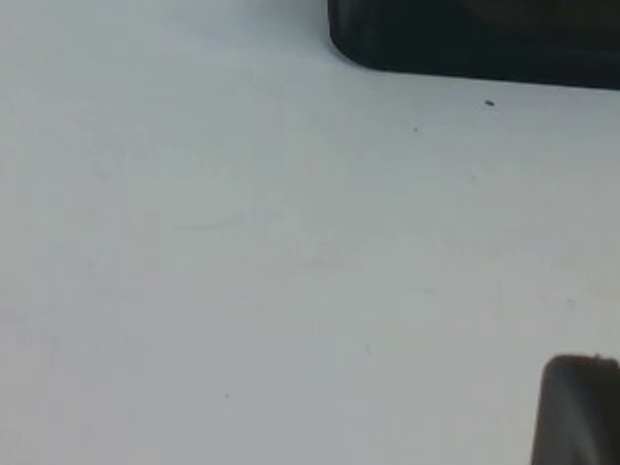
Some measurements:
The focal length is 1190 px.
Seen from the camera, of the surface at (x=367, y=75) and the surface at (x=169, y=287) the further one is the surface at (x=367, y=75).
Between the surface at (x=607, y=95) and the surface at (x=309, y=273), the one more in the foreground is the surface at (x=309, y=273).
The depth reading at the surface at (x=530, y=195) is 0.349 metres.
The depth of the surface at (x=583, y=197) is 0.350 metres.
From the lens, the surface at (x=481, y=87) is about 0.383 metres away.
